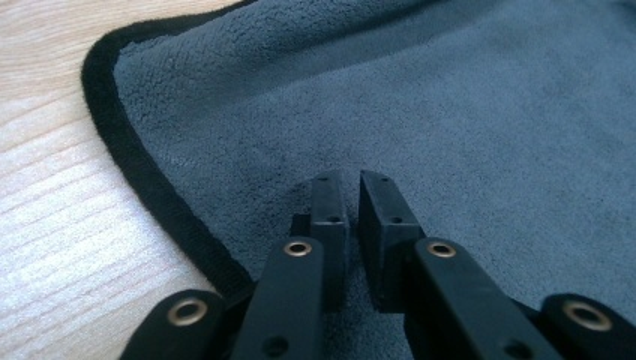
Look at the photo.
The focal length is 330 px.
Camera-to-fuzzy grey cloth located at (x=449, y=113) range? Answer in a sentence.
The fuzzy grey cloth located at (x=449, y=113) sits about 14.2 cm away.

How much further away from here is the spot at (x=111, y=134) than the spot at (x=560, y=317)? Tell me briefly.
Approximately 3.8 cm.

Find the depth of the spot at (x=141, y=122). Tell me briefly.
About 9.6 cm from the camera.

